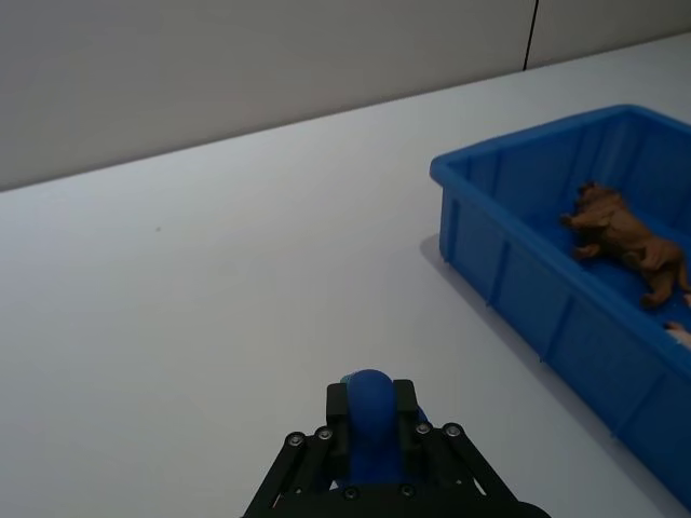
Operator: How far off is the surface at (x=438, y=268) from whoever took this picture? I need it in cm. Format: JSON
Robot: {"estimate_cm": 28.7}
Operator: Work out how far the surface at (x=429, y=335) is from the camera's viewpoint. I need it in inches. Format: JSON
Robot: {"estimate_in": 9.7}
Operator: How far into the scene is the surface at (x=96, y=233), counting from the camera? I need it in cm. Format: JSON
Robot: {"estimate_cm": 32.8}
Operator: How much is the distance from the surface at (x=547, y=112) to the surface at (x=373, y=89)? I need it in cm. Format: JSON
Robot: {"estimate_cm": 19.9}
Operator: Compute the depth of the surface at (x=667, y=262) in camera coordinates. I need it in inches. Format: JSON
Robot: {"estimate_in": 9.9}
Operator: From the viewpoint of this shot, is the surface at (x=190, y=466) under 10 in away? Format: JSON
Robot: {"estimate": true}
